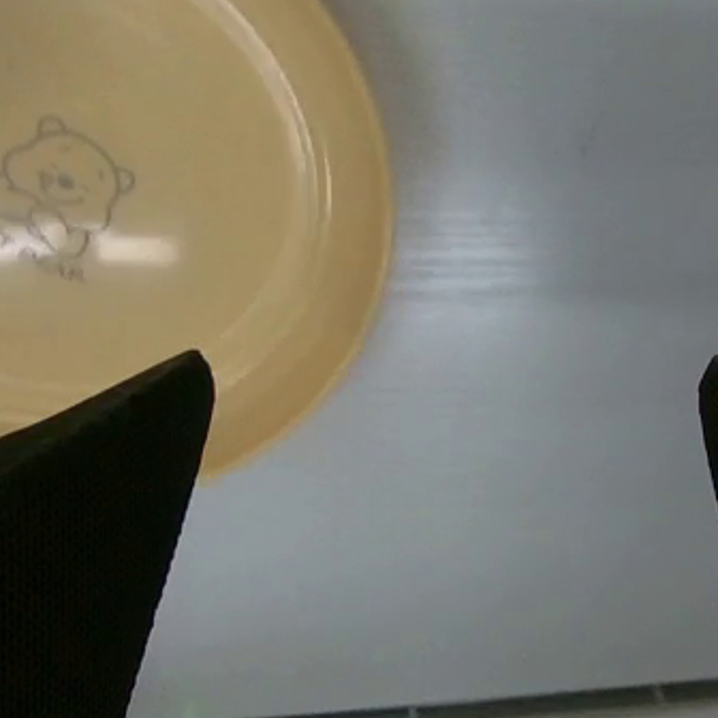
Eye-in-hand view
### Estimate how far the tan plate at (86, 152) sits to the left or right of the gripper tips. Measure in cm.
11.1 to the left

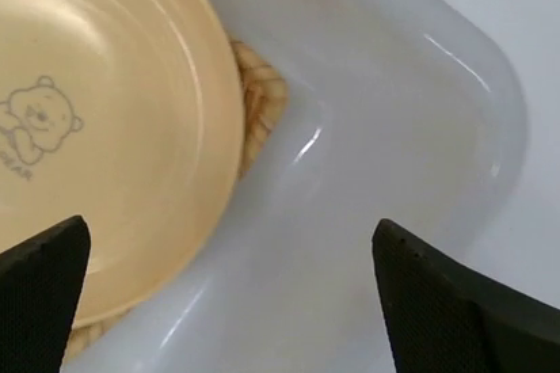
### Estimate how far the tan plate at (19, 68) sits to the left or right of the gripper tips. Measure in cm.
9.8 to the left

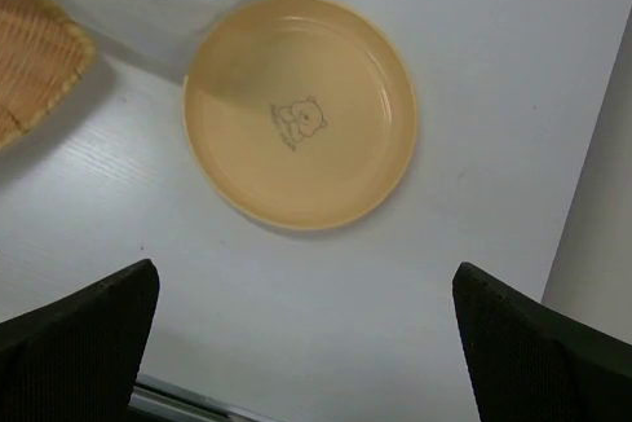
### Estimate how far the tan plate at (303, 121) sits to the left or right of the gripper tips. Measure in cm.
1.4 to the left

